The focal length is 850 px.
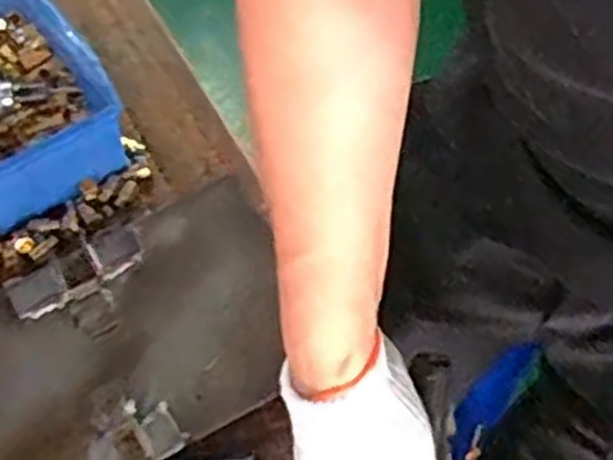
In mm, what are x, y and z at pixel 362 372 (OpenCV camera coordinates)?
(28, 69, 433)

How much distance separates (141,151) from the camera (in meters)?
0.715

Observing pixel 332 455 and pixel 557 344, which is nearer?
pixel 332 455

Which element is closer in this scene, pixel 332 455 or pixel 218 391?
pixel 332 455

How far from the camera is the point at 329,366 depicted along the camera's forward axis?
0.426 meters

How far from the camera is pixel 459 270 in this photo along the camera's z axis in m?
0.652

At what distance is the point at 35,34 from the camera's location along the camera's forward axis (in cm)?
70.9

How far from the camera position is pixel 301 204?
41.3cm

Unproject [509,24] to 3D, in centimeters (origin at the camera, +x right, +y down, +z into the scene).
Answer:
(8.9, -9.0, 36.3)

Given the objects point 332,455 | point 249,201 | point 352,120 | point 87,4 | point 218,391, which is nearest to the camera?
point 352,120

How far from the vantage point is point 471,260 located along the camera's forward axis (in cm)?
63.0

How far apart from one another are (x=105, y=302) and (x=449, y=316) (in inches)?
10.79

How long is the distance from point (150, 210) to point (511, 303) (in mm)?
289

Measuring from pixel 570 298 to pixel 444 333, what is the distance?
14.5 cm

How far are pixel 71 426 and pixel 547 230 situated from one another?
339 millimetres

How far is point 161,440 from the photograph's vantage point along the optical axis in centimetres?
57.8

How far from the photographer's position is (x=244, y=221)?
0.665 metres

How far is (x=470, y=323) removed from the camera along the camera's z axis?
0.702m

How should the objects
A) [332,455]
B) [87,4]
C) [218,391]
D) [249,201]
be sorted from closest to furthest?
1. [332,455]
2. [218,391]
3. [249,201]
4. [87,4]

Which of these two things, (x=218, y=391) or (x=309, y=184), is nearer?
(x=309, y=184)

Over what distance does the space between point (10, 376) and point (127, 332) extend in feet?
0.274

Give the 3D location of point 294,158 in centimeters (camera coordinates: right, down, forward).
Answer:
(-0.6, -3.5, 40.8)

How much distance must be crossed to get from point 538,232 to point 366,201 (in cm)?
18.2
